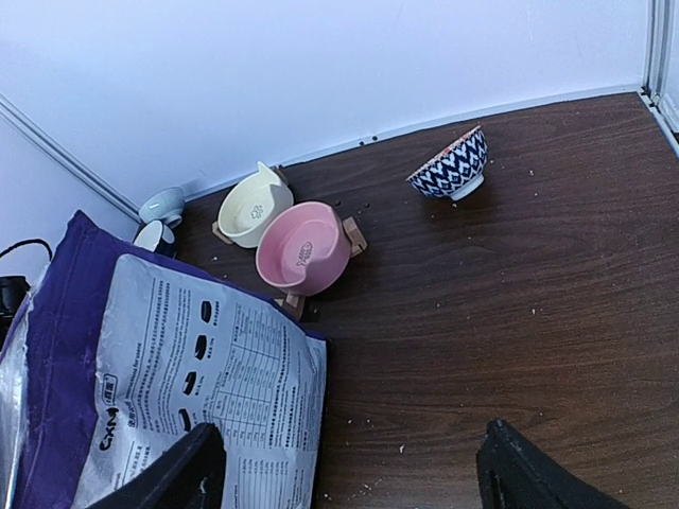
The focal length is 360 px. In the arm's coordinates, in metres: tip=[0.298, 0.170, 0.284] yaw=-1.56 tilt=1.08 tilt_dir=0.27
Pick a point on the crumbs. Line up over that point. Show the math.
Crumbs: at (366, 205)
Spot straight below the gripper: (473, 454)
Gap right in the picture ≈ -0.093 m
Gap up in the picture ≈ 0.341 m
Picture right, in the arm's axes = (cos(yaw), sin(yaw)) = (cos(-1.56), sin(-1.56)) = (0.011, -1.000)
Picture up, in the arm's axes = (-sin(yaw), cos(yaw)) = (1.000, 0.011)
Move = gap right × picture right + gap up × picture up = -0.093 × (0.011, -1.000) + 0.341 × (1.000, 0.011) = (0.340, 0.097) m
Goal = tip + move = (0.298, 0.170) + (0.340, 0.097) = (0.638, 0.267) m
Distance to move = √(0.340² + 0.097²) = 0.354 m
Already lined up (within 0.02 m)? 0.354 ≥ 0.02, so no
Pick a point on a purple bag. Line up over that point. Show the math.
Purple bag: at (58, 319)
Spot straight below the gripper: (473, 454)
Gap right in the picture ≈ -0.169 m
Gap up in the picture ≈ 0.053 m
Picture right, in the arm's axes = (cos(yaw), sin(yaw)) = (cos(-1.56), sin(-1.56)) = (0.011, -1.000)
Picture up, in the arm's axes = (-sin(yaw), cos(yaw)) = (1.000, 0.011)
Move = gap right × picture right + gap up × picture up = -0.169 × (0.011, -1.000) + 0.053 × (1.000, 0.011) = (0.051, 0.170) m
Goal = tip + move = (0.298, 0.170) + (0.051, 0.170) = (0.349, 0.340) m
Distance to move = √(0.051² + 0.170²) = 0.177 m
Already lined up (within 0.02 m)? 0.177 ≥ 0.02, so no
